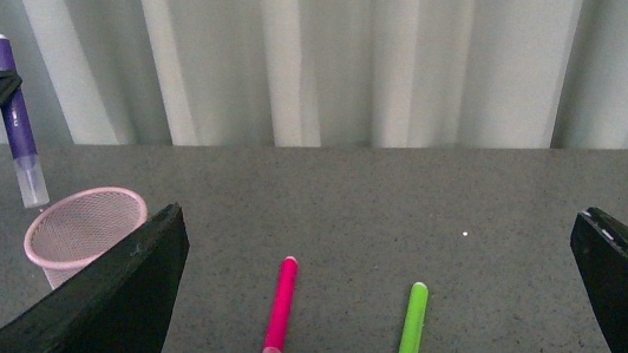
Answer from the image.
lateral and vertical gripper move to the green pen at x=416, y=309 (millimeters; positive means right and down): (63, 277)
lateral and vertical gripper move to the pink pen at x=287, y=278 (millimeters; count right and down as positive): (-51, 279)
TCP approach distance the green pen at x=416, y=309 (millimeters): 190
fingers to the pink pen at x=287, y=278 forward along the approach axis (millimeters): 226
